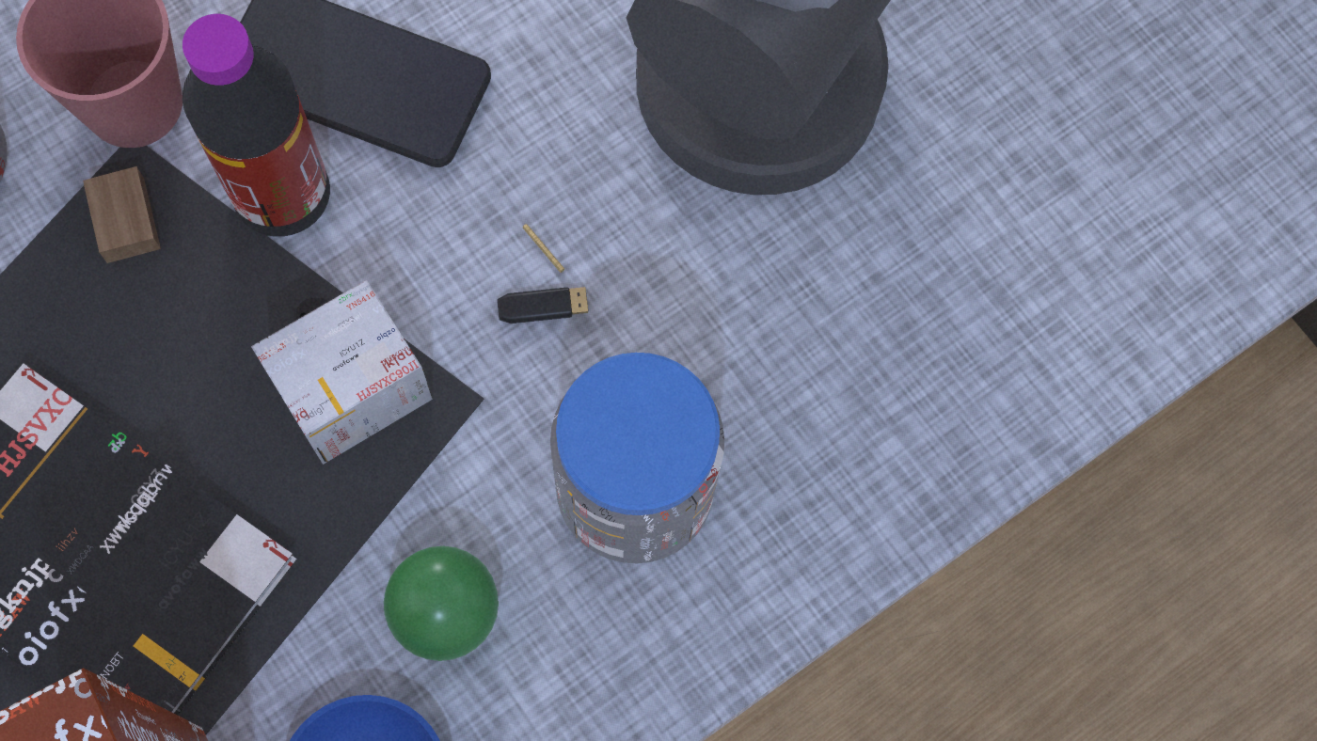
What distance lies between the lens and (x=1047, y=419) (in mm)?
958

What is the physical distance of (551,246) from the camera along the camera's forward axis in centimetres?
98.0

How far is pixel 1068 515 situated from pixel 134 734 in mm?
1012

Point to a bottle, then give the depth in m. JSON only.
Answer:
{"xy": [252, 128], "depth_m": 0.857}

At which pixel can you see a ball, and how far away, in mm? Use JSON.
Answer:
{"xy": [440, 603], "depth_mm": 863}

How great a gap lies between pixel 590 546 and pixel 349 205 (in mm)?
236

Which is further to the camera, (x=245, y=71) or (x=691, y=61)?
(x=691, y=61)

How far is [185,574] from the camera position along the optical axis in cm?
90.5

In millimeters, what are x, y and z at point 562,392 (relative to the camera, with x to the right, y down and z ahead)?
(-51, 12, 955)

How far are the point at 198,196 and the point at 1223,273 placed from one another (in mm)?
565

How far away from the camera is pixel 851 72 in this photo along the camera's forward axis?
0.978 metres

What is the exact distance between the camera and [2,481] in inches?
36.11

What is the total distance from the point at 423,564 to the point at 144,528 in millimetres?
153

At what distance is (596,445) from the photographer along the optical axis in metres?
0.827

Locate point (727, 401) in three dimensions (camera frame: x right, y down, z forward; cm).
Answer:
(3.7, 1.6, 95.6)

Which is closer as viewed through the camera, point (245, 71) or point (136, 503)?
point (245, 71)

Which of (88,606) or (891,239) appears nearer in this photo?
(88,606)

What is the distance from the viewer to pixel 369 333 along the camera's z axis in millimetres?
899

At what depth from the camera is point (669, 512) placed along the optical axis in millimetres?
836
